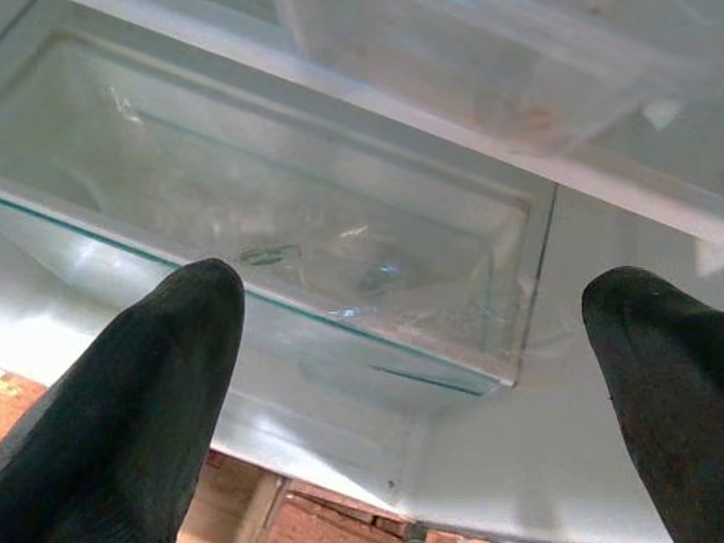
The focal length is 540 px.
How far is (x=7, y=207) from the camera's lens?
0.31 m

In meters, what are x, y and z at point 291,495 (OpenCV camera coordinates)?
(-0.065, 0.205, 0.501)

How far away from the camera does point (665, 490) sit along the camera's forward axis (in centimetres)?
7.6

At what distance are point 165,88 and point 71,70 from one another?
0.07m

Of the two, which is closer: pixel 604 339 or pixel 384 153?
pixel 604 339

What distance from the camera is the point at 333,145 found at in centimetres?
36.2

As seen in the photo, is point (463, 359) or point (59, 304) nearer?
point (463, 359)

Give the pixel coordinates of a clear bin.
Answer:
(514, 35)

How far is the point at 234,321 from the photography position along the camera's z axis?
3.77 inches

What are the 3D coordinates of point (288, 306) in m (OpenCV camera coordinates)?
(-0.040, 0.019, 0.295)

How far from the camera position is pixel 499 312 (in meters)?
0.31

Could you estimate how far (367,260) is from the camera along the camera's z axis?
36.4 centimetres

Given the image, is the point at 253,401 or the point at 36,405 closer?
the point at 36,405

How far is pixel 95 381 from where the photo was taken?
6.4 cm

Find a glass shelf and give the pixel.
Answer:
(285, 236)

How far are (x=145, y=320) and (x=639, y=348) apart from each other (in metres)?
0.07

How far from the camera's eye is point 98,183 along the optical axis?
37.5 cm

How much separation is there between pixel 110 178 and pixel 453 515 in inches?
12.52

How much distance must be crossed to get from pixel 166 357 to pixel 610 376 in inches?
2.84
